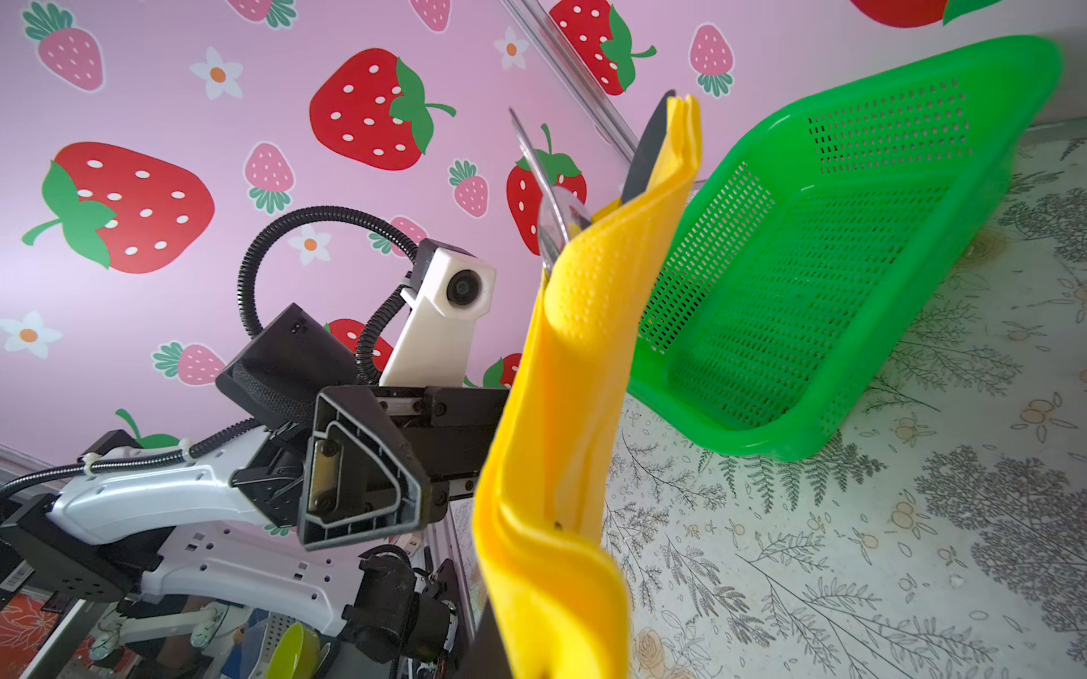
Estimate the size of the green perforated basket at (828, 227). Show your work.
Real span ≈ 37.3 cm
Edge pixels: (681, 431), (953, 51)
Span in the image = √((953 − 681)² + (431 − 51)²) = 467 px
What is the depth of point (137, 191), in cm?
54.3
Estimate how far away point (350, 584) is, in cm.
42.5
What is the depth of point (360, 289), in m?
0.668
